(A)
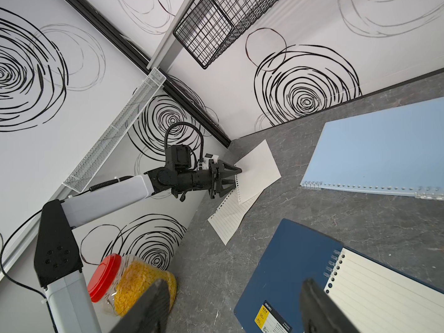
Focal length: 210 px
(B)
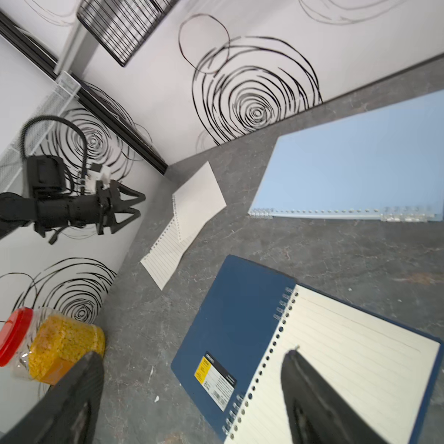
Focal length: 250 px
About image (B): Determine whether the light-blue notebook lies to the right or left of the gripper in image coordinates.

right

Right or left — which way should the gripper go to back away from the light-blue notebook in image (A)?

left

